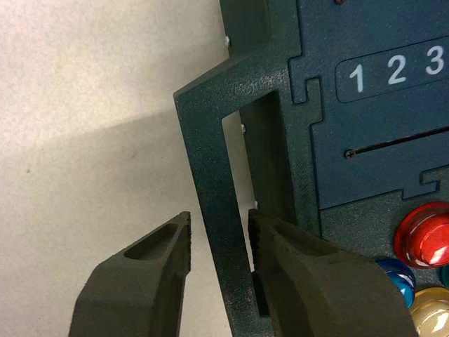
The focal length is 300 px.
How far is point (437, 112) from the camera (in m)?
0.116
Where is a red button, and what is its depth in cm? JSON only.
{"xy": [431, 234], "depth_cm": 12.5}
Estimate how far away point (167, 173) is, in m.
0.206
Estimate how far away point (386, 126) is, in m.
0.115
